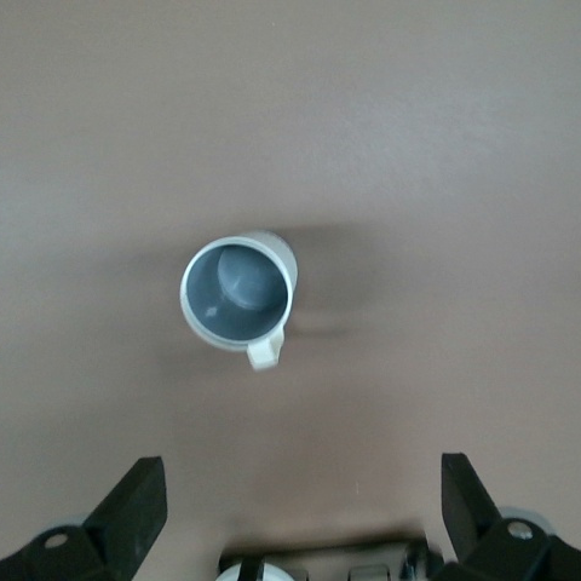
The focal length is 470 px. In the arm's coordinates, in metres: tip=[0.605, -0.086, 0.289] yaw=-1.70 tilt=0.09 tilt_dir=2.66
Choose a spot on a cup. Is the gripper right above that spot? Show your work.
Cup: pixel (239, 283)
Where the gripper would land: (329, 295)
Offset right in the image ≈ -0.084 m
Offset up in the image ≈ 0.013 m
Image right, in the arm's axes = (cos(yaw), sin(yaw)) = (cos(-1.70), sin(-1.70)) = (-0.129, -0.992)
Image up, in the arm's axes = (-sin(yaw), cos(yaw)) = (0.992, -0.129)
Move = offset right · image right + offset up · image up = -0.084 · (-0.129, -0.992) + 0.013 · (0.992, -0.129) = (0.024, 0.082) m
New position = tip + move = (0.605, -0.086) + (0.024, 0.082) = (0.629, -0.004) m
Length of the move = √(0.024² + 0.082²) = 0.085 m
Lined up (within 0.02 m)? 0.085 ≥ 0.02, so no
